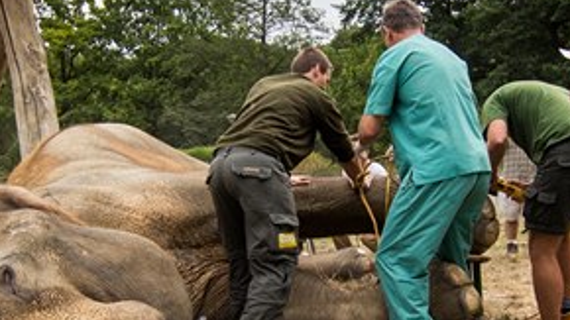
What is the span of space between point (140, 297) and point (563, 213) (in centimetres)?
259

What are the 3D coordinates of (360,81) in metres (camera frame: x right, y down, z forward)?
(2.54, -2.64, 31.10)

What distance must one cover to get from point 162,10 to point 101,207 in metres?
31.5

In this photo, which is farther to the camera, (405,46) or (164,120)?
(164,120)

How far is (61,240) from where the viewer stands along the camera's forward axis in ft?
12.3

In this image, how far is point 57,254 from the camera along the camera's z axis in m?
3.65

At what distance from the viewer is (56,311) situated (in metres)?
3.26

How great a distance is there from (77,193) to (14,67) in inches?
143

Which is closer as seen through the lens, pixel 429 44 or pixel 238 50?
pixel 429 44

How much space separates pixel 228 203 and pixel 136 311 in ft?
5.44

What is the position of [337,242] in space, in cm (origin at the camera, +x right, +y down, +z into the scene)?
(39, 62, 699)

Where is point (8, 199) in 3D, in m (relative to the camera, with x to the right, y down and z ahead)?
(-1.22, 0.17, 4.17)

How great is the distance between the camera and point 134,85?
3256 cm

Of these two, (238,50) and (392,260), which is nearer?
(392,260)

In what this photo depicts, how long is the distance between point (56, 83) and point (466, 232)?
29.4 meters

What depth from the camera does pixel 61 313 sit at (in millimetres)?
3253

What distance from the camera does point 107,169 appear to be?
559 cm

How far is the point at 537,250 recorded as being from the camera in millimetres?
5223

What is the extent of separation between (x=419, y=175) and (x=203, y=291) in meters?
1.40

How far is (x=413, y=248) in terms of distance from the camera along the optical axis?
4.56 metres

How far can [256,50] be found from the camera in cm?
3250
